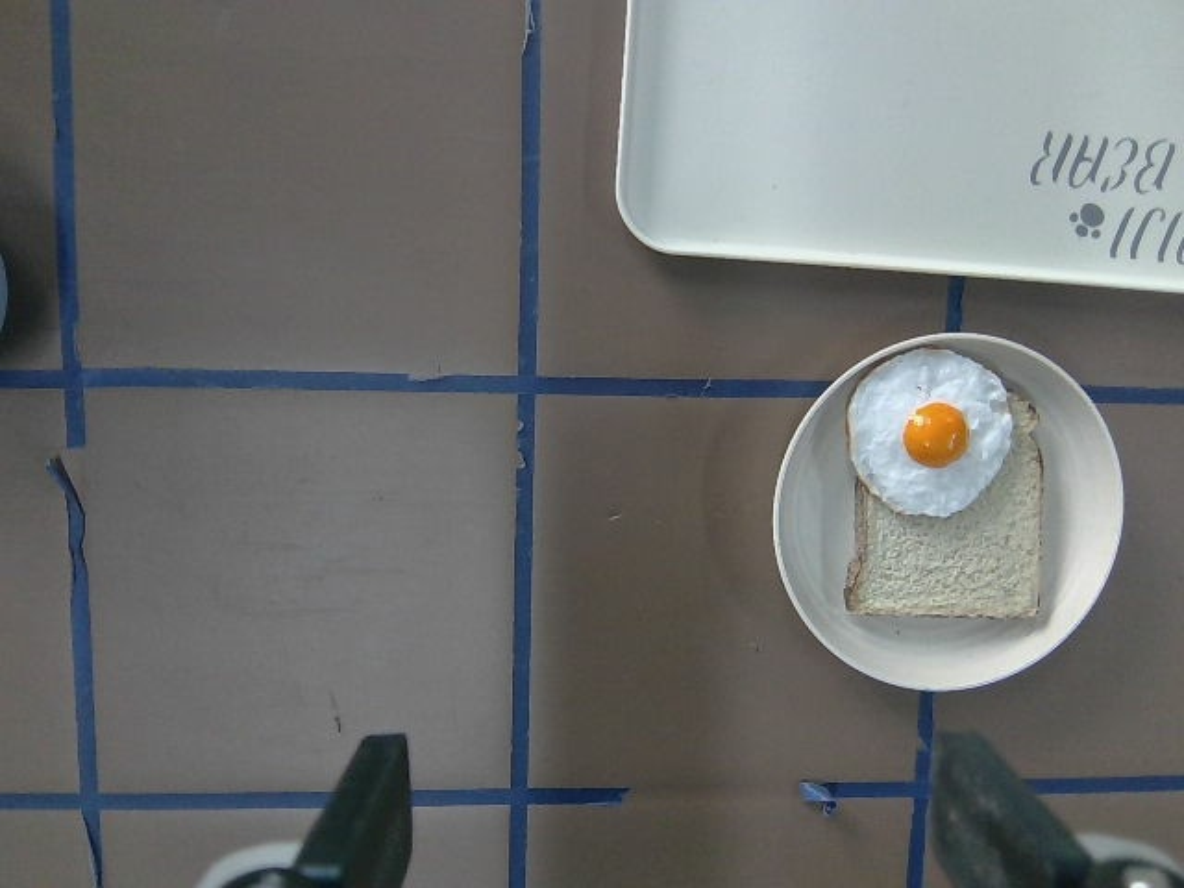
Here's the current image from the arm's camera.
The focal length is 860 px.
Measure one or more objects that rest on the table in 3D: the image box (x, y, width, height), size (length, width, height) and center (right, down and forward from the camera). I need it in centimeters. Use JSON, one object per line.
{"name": "white bowl", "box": [773, 333, 350, 357], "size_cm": [19.4, 19.4, 2.5], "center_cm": [19.7, 3.9, 48.1]}

